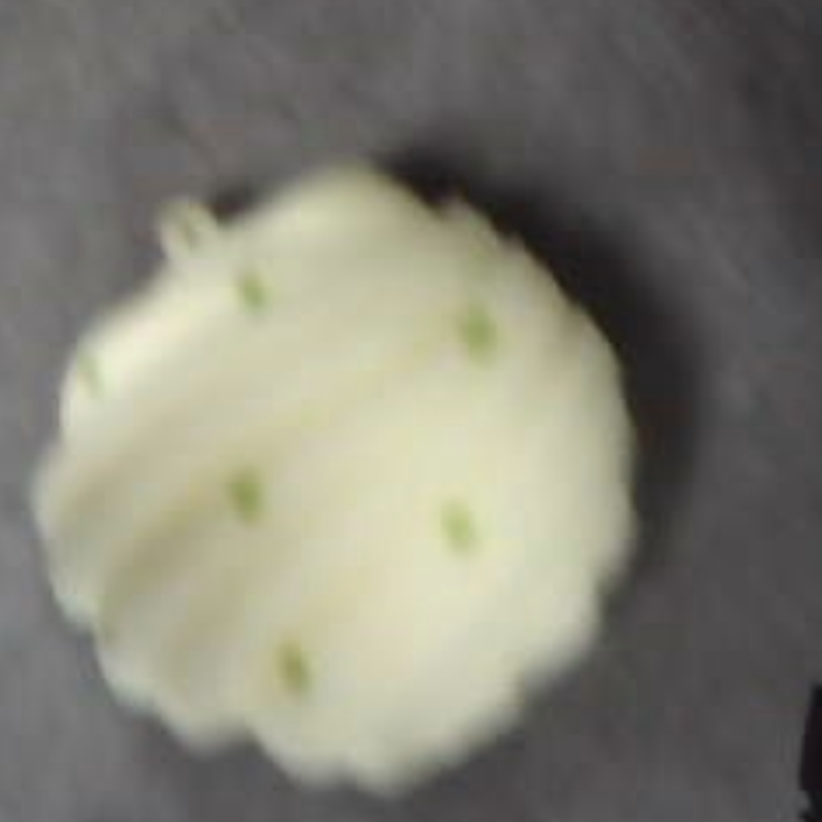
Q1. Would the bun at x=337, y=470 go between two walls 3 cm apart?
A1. No.

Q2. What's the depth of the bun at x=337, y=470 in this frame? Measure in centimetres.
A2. 14.4 cm.

